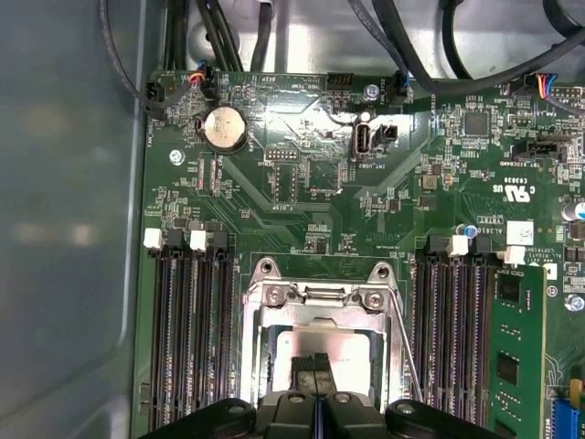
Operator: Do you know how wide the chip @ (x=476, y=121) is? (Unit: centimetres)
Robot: My estimate is 1 centimetre.
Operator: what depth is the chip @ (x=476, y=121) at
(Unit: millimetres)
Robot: Its depth is about 176 millimetres.
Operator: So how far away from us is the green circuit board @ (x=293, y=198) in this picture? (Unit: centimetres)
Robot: It's 18 centimetres away.
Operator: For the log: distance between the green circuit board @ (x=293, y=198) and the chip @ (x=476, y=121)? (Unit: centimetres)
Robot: About 10 centimetres, straight-line.
